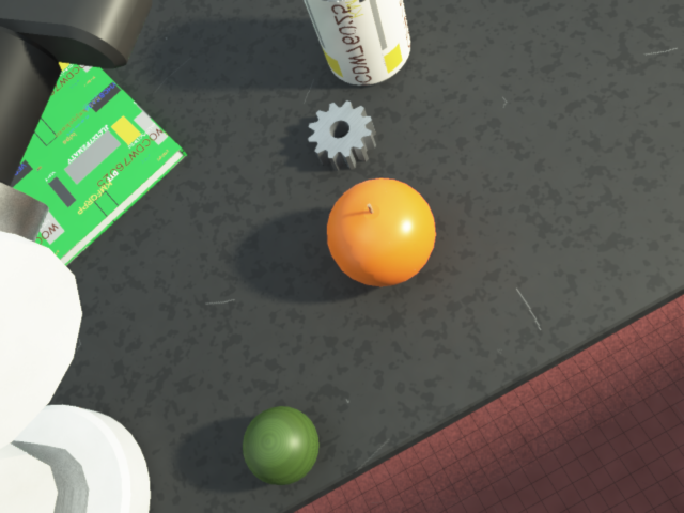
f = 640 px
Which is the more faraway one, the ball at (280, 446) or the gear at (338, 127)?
The gear.
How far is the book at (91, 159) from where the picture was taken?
Roughly 580 millimeters.
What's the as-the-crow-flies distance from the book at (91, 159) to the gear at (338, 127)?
Roughly 229 millimeters.
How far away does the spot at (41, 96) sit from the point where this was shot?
Roughly 311 millimeters.
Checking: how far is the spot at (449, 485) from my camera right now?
Roughly 1227 millimeters.
